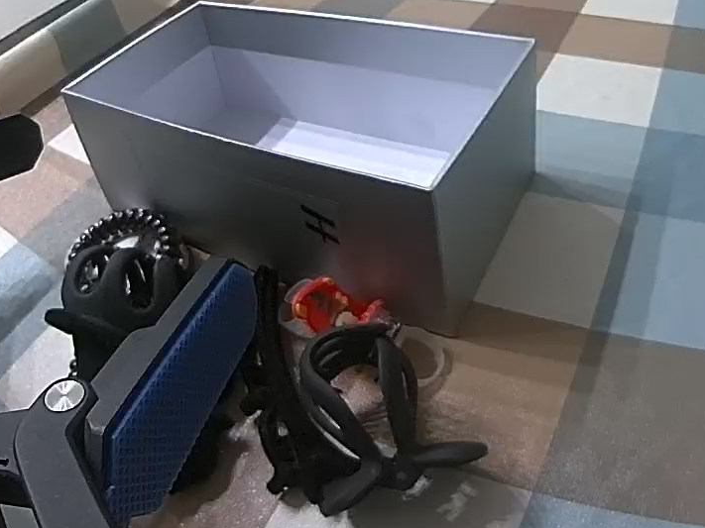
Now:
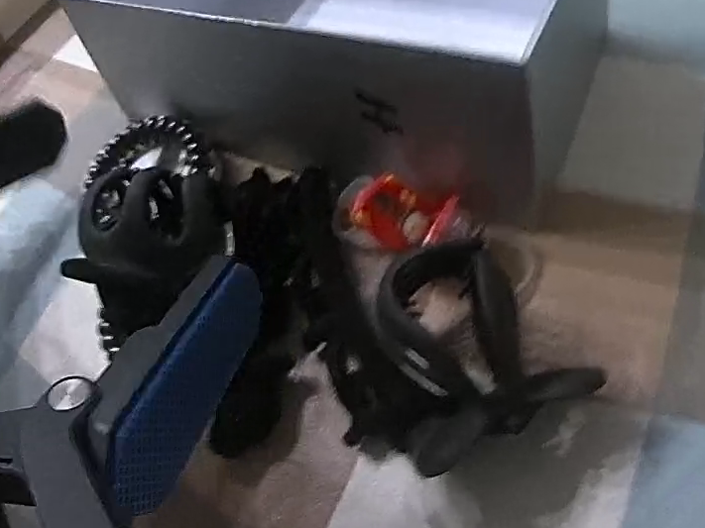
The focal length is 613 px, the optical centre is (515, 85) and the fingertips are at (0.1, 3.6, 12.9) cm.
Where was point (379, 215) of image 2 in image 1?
[315, 309]
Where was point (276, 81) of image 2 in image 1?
[240, 191]
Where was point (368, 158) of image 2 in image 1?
[311, 263]
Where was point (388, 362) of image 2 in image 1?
[310, 426]
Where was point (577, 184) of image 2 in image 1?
[490, 300]
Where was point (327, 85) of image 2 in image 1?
[281, 198]
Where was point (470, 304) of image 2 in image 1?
[382, 389]
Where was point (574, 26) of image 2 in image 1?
[496, 164]
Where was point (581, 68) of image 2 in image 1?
[503, 201]
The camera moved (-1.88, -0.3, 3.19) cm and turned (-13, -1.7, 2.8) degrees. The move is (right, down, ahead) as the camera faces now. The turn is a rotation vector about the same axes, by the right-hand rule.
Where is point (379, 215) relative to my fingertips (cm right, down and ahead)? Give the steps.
In image 1: (315, 309)
Lens distortion: too large to triangulate
Depth by eye ≈ 15.8 cm
Right of the camera ≈ -3.6 cm
Down from the camera ≈ 3.5 cm
Offset = (right, down, depth) - fingertips = (-3.6, 3.5, 15.8) - (0.1, 3.6, 12.9) = (-3.7, -0.1, 2.9) cm
Would closing now pinch that exact spot? no
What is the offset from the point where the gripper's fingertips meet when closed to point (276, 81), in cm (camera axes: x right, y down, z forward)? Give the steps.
In image 1: (240, 191)
Lens distortion: too large to triangulate
Depth by eye ≈ 16.3 cm
Right of the camera ≈ -6.7 cm
Down from the camera ≈ -0.1 cm
Offset = (right, down, depth) - fingertips = (-6.7, -0.1, 16.3) - (0.1, 3.6, 12.9) = (-6.8, -3.7, 3.4) cm
Would closing now pinch that exact spot? no
